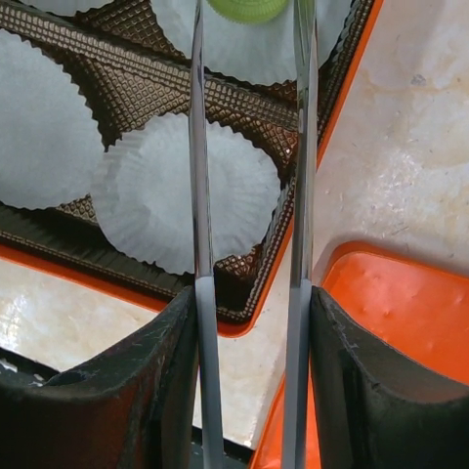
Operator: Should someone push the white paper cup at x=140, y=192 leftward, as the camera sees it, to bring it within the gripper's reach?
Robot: no
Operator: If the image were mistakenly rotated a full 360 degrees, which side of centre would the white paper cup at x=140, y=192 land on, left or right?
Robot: left
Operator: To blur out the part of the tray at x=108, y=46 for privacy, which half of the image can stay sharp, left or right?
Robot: right
